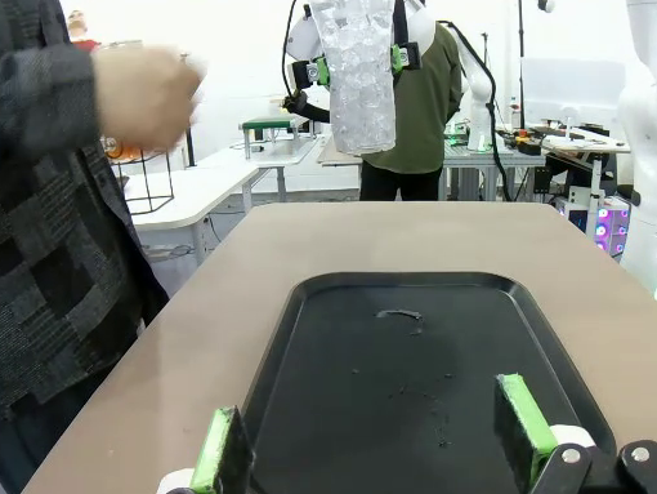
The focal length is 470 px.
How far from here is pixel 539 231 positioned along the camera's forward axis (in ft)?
2.313

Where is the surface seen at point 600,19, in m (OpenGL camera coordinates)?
(2.045, 1.750, -2.832)

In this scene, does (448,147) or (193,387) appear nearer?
(193,387)

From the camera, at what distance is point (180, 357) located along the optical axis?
0.426m

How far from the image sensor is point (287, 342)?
44.1 centimetres

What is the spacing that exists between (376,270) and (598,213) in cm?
235.7

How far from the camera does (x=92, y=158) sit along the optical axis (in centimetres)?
49.1

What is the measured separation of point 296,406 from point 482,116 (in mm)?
2218

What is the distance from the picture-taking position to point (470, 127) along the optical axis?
2267 mm

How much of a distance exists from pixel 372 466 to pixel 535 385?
0.516ft

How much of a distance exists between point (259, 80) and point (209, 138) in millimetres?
651

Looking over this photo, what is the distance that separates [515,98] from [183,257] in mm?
2575

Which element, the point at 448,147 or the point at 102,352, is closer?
the point at 102,352

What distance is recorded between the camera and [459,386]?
36.0 centimetres

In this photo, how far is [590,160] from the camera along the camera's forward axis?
2.353 metres

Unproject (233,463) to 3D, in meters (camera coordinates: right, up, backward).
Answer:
(-0.028, -0.061, -0.122)

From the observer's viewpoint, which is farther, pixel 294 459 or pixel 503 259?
pixel 503 259

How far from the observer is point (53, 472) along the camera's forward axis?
278 mm

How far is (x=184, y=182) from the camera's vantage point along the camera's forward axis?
1.184m

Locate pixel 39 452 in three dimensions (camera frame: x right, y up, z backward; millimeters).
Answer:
(-313, -215, -398)

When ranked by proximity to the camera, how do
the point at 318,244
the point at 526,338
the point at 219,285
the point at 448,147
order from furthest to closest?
1. the point at 448,147
2. the point at 318,244
3. the point at 219,285
4. the point at 526,338

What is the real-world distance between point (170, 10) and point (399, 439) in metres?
4.035

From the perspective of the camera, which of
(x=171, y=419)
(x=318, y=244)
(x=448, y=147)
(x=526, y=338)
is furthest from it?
(x=448, y=147)
